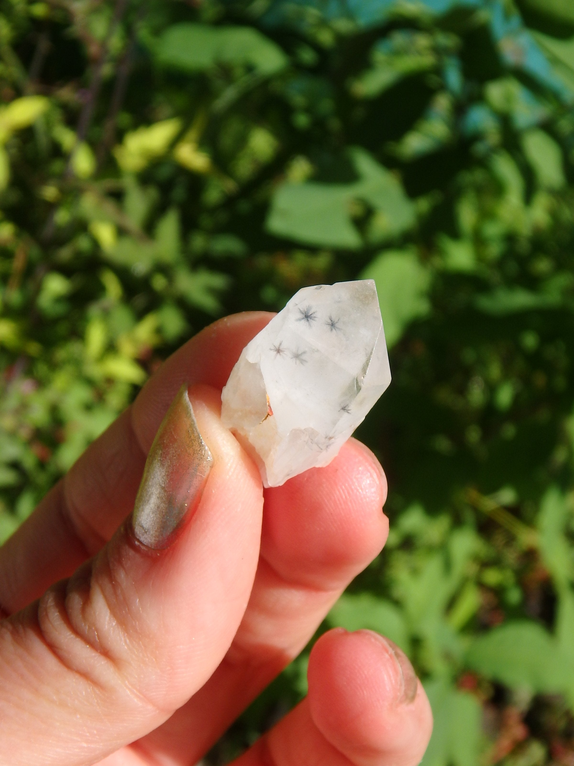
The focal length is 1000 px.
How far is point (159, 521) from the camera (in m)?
0.375
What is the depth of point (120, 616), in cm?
38.0
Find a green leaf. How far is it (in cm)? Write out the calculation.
Location: (334, 208)
Edge pixels: (267, 219), (408, 198)
Apparent size = sqrt((408 - 267)**2 + (219 - 198)**2) = 143 px
Real size ~ 7.7 cm
Distance = focal length * real size / apparent size = 1000 * 7.7 / 143 = 53.8 cm
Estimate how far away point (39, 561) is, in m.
0.490
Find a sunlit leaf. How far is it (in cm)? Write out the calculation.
Location: (146, 145)
Edge pixels: (118, 164), (180, 121)
Apparent size = sqrt((180 - 118)**2 + (164 - 121)**2) = 75 px
Real size ~ 4.7 cm
Distance = focal length * real size / apparent size = 1000 * 4.7 / 75 = 62.7 cm
